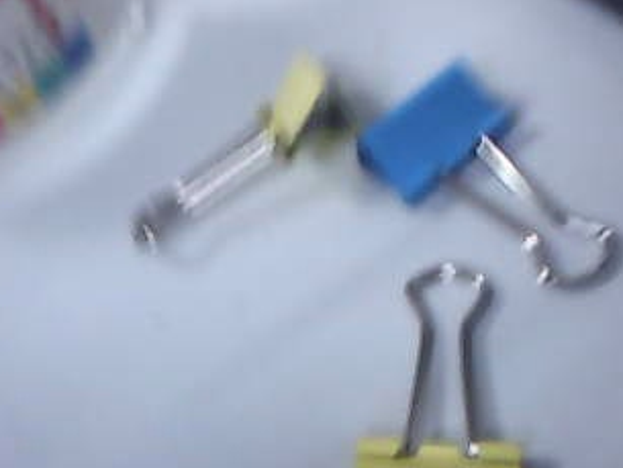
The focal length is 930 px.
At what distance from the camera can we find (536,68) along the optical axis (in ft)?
0.597

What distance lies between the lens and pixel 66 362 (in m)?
0.173

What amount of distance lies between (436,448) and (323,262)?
0.044 metres

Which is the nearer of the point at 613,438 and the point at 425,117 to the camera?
the point at 613,438

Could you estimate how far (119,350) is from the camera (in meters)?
0.171

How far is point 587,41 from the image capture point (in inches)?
7.17

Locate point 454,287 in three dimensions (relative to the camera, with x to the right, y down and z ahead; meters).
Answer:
(0.025, 0.009, 0.160)

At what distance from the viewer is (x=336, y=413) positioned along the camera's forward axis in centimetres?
15.2

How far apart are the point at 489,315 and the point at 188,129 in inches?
3.12

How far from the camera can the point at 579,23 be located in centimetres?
18.5

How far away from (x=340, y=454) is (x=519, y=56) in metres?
0.088

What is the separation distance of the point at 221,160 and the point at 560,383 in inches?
3.22

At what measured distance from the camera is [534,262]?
15.7 cm

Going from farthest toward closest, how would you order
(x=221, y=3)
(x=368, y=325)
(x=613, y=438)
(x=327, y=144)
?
(x=221, y=3), (x=327, y=144), (x=368, y=325), (x=613, y=438)

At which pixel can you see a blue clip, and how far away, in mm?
(436, 131), 170 mm

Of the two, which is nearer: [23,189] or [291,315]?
[291,315]

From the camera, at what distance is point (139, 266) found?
0.593 ft

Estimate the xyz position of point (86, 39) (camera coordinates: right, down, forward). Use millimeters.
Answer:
(-47, -40, 196)
